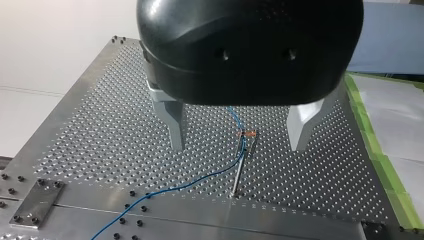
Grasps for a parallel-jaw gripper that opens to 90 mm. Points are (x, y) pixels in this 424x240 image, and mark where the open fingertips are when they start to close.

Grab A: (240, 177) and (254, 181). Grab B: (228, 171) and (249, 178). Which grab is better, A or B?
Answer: B

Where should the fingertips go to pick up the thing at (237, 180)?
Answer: [[231, 173], [245, 178]]

